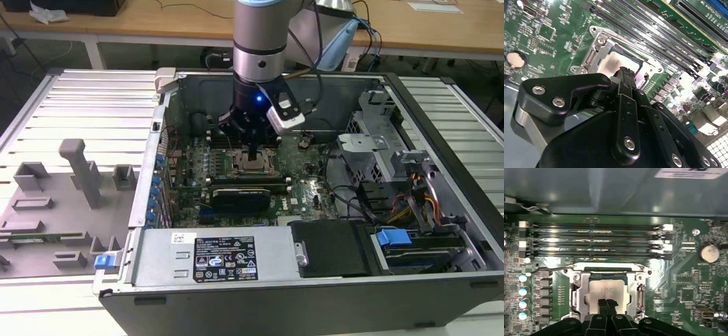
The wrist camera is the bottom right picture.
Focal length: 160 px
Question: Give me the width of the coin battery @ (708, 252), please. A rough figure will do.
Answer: 2 cm

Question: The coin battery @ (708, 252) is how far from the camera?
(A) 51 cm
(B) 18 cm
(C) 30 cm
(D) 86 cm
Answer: B

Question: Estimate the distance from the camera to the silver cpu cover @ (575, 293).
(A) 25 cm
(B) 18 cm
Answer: B

